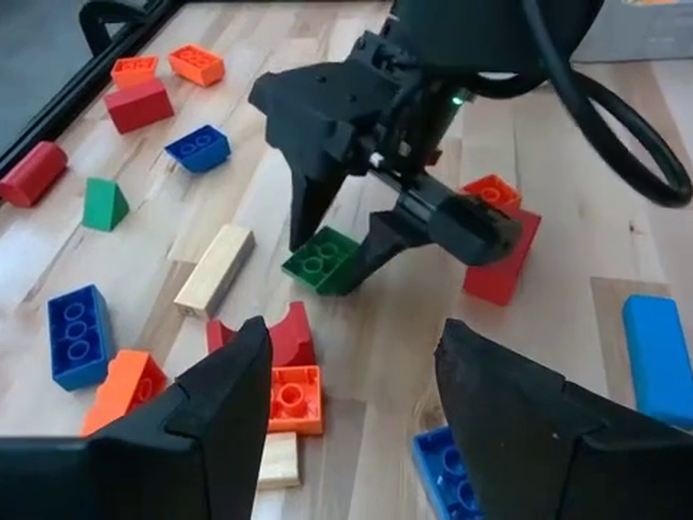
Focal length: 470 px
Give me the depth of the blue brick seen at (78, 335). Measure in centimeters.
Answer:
27.9 centimeters
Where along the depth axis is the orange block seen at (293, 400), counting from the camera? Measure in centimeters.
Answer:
25.9 centimeters
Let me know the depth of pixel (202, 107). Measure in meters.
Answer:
0.482 meters
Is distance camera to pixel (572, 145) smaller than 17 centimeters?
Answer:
no
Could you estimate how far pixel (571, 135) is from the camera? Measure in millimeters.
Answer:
421 millimeters
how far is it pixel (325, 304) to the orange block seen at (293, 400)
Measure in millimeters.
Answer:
76 millimeters
